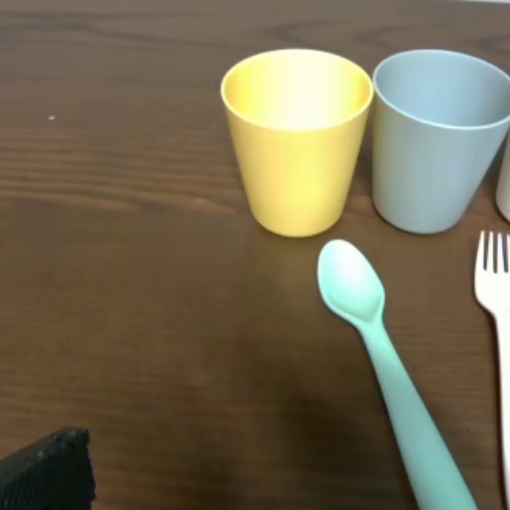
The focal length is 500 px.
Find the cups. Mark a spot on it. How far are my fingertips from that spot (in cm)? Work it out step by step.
Where the fingertips would meet: pixel (319, 456), depth: about 9.5 cm
Cups: pixel (447, 139), depth: about 24.1 cm
Ahead = object depth - fingertip depth = 24.1 - 9.5 = 14.6 cm
Right of the fingertips: about 6.0 cm
Down from the fingertips: about -10.1 cm
Distance = sqrt(ahead^2 + right^2 + down^2) = sqrt(14.6^2 + 6.0^2 + (-10.1)^2) = 18.7 cm
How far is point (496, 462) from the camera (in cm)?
21.7
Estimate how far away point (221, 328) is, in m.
0.254
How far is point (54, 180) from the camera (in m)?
0.320
